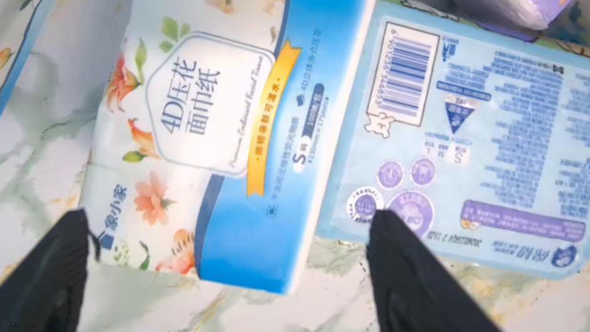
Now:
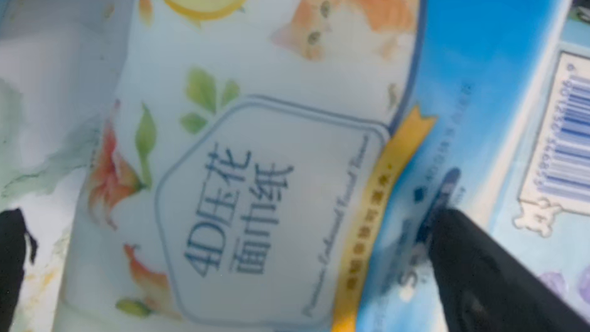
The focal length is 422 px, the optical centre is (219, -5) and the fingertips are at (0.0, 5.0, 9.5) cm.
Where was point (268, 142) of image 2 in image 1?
[206, 57]
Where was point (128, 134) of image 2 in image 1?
[131, 55]
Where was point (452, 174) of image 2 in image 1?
[319, 88]
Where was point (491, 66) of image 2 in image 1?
[331, 20]
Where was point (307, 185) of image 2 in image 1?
[228, 83]
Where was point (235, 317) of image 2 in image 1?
[189, 160]
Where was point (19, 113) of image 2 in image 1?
[55, 79]
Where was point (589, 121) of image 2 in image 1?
[407, 65]
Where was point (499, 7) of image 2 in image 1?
out of view
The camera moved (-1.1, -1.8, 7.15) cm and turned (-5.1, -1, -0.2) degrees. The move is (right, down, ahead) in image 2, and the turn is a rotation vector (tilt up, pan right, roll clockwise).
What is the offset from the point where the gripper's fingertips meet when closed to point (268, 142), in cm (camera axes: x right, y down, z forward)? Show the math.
Match in image 1: (206, 57)
Lens distortion: small
Without the rotation = (206, 57) rotated by (5.1, 1, 0.2) degrees = (213, 19)
Shift in y = 19 - 142 = -123 px
Pixels from centre = 19 - (-5) = 24 px
Depth = (focal length * move down - pixels from centre * move ahead) / shift = (422 * (-1.8) - 24 * 7.15) / (-123) = (-759.6 - 171.6) / (-123) = -931.2 / (-123) = 7.6 cm
Right of the camera = (x - centre x) * depth / focal length = (268 - 219) * 7.6 / 422 = 0.9 cm
Down from the camera = (y - centre y) * depth / focal length = (142 - (-5)) * 7.6 / 422 = 2.6 cm
From the fingertips = (right, down, depth) - fingertips = (0.9, 2.6, 7.6) - (0.0, 5.0, 9.5) = (0.9, -2.4, -1.9) cm
Between the fingers? no
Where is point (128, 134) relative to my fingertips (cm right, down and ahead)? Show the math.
Match in image 1: (131, 55)
Lens distortion: small
Without the rotation = (131, 55) rotated by (5.1, 1, 0.2) degrees = (139, 17)
Shift in y = 17 - 134 = -117 px
Pixels from centre = 17 - (-5) = 22 px
Depth = (focal length * move down - pixels from centre * move ahead) / shift = (422 * (-1.8) - 22 * 7.15) / (-117) = (-759.6 - 157.3) / (-117) = -916.9 / (-117) = 7.8 cm
Right of the camera: about -1.7 cm
Down from the camera: about 2.4 cm
From the fingertips = (right, down, depth) - fingertips = (-1.7, 2.4, 7.8) - (0.0, 5.0, 9.5) = (-1.7, -2.6, -1.7) cm
Between the fingers? no
